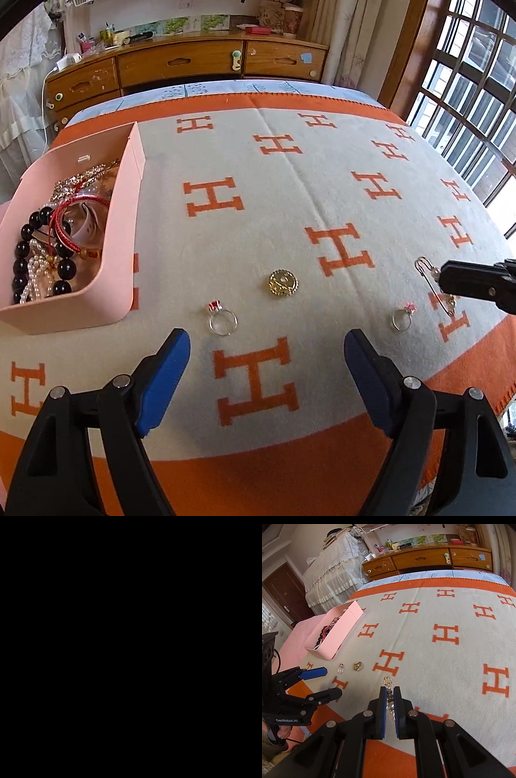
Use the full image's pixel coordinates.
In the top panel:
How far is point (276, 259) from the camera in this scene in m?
0.17

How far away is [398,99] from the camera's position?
2.165ft

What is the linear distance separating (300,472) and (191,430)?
6.7 cm

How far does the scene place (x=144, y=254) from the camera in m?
0.17

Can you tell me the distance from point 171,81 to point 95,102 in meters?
0.34

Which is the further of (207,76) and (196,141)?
(207,76)

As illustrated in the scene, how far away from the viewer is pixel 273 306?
0.15 metres

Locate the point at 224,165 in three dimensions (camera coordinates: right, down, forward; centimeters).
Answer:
(-3.3, -9.1, 22.7)

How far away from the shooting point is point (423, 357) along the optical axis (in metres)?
0.14

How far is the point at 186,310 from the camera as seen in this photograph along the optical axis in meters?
0.15

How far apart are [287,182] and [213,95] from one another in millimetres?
256

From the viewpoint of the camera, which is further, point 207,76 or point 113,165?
point 207,76

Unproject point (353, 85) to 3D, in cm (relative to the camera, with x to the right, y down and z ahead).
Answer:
(40.6, -75.9, 80.8)

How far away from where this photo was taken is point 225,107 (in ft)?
1.01

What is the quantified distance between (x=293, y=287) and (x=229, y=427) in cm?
9.7

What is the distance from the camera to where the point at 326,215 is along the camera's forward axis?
201mm

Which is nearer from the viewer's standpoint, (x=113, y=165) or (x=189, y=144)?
(x=113, y=165)
